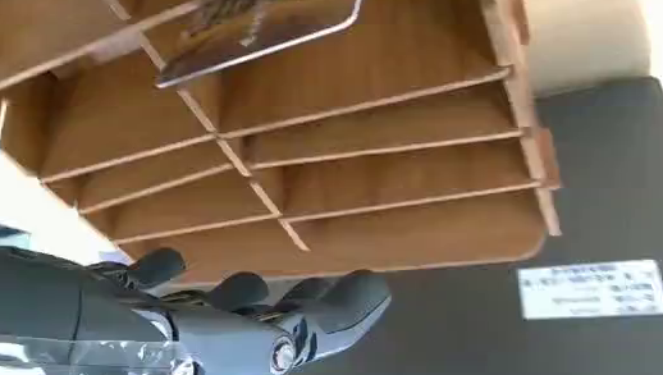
depth of the card at (271, 9)
In centimetres, please. Reply in plain English. The camera sees the card at (271, 9) at a depth of 13.4 cm.
Tell me the distance from the camera to the surface at (521, 248). In centimetres, please. Reply in plain English. From where the picture was taken, the surface at (521, 248) is about 22.2 cm away.
Need the camera-distance difference: the surface at (206, 155) minus the surface at (263, 14). In centimetres, please. Reply in plain English. Depth-wise, the surface at (206, 155) exceeds the surface at (263, 14) by 9.0 cm.
please estimate depth for the surface at (298, 111)
In centimetres, please. Reply in plain English. The photo places the surface at (298, 111) at a depth of 18.8 cm.
Does the camera see the surface at (5, 91) at a greater distance than the surface at (314, 24)? Yes.
Depth estimate for the surface at (312, 65), please. In centimetres, please. Reply in plain English. Relative to the camera, the surface at (312, 65) sits at a depth of 19.2 cm.
